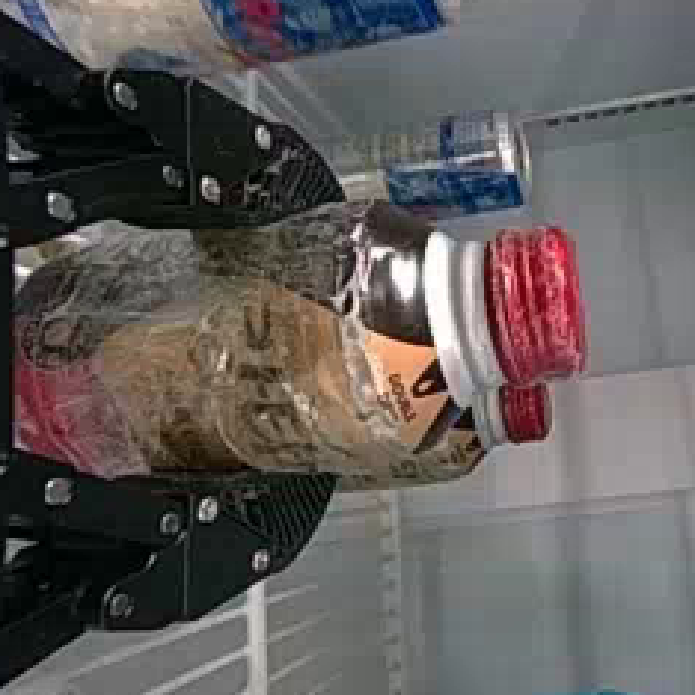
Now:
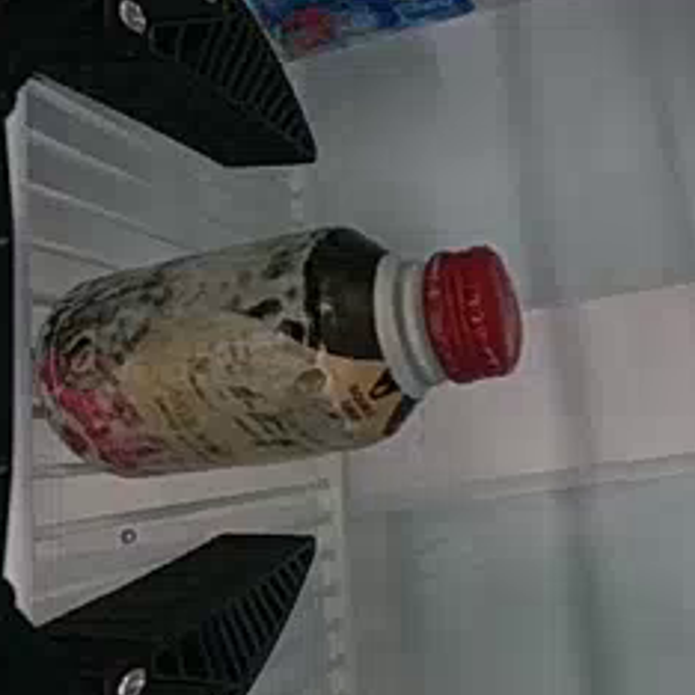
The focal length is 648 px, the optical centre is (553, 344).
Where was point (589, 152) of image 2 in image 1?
[589, 271]
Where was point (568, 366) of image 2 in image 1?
[570, 427]
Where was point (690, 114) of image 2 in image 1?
[662, 248]
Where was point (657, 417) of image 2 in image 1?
[632, 466]
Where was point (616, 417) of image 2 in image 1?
[603, 465]
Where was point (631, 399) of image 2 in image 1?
[614, 452]
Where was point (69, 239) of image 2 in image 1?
hidden
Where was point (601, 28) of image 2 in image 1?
[600, 181]
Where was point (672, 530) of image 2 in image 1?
[641, 549]
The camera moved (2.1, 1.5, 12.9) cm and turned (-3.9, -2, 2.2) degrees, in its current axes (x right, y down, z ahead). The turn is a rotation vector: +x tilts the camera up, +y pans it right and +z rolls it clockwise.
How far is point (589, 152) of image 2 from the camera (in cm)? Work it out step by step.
Same point in image 1: (589, 271)
Lens distortion: small
With the camera's turn undone = (589, 271) rotated by (3.9, 2, -2.2) degrees = (609, 224)
Parallax in y = 224 - 152 = 72 px
Pixels from centre = 224 - 344 = -120 px
Depth = (focal length * move down - pixels from centre * move ahead) / parallax = (648 * 1.5 - (-120) * 12.9) / 72 = (972 - (-1548)) / 72 = 2520 / 72 = 35.0 cm
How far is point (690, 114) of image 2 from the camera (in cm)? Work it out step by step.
Same point in image 1: (662, 248)
Lens distortion: small
With the camera's turn undone = (662, 248) rotated by (3.9, 2, -2.2) degrees = (682, 197)
Parallax in y = 197 - 114 = 83 px
Pixels from centre = 197 - 344 = -147 px
Depth = (focal length * move down - pixels from centre * move ahead) / parallax = (648 * 1.5 - (-147) * 12.9) / 83 = (972 - (-1896.3)) / 83 = 2868.3 / 83 = 34.6 cm
